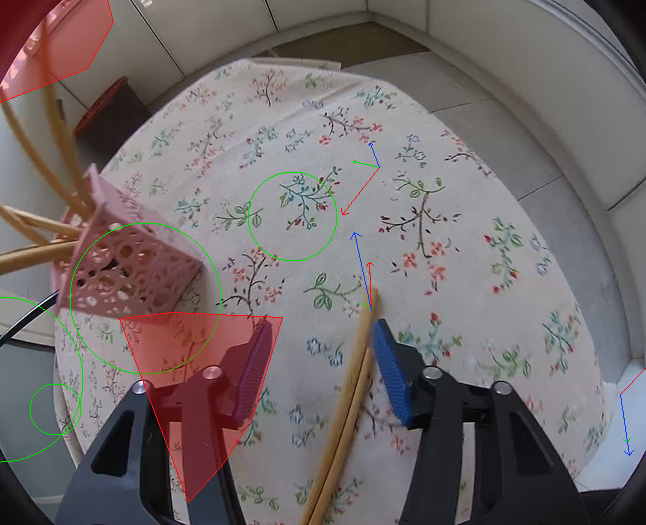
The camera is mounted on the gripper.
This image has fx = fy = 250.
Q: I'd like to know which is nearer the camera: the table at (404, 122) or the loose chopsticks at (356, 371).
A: the loose chopsticks
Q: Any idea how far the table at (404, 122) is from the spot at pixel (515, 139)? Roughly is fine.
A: 0.53 metres
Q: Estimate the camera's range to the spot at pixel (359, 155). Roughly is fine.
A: 0.18 metres
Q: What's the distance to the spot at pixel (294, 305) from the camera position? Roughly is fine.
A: 0.15 metres
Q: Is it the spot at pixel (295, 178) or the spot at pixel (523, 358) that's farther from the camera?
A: the spot at pixel (295, 178)
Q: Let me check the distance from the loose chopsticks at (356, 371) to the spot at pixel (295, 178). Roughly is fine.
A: 0.14 metres
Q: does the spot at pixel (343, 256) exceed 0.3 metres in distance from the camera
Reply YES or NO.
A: NO
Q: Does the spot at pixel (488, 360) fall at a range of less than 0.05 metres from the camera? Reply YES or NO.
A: NO
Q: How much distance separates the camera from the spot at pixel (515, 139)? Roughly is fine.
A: 0.43 metres
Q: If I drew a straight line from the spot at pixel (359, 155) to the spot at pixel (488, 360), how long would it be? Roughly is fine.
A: 0.17 metres
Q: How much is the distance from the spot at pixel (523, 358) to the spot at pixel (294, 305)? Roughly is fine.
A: 0.16 metres
